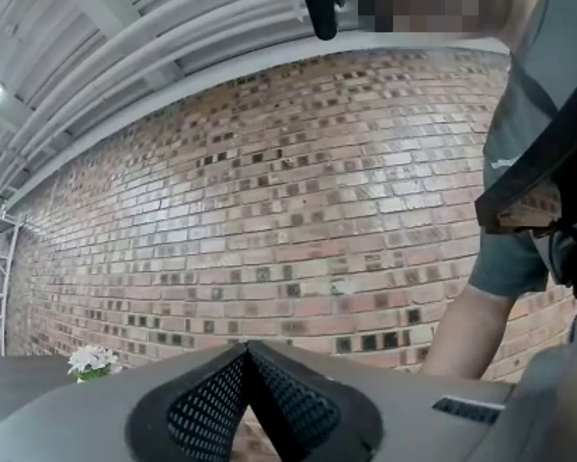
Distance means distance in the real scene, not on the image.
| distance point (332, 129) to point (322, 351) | 0.84 metres |
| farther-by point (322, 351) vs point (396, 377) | 0.55 metres |
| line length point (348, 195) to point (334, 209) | 0.07 metres |
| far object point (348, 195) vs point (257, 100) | point (257, 100) |
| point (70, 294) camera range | 0.85 metres |
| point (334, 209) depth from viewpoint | 0.75 metres |
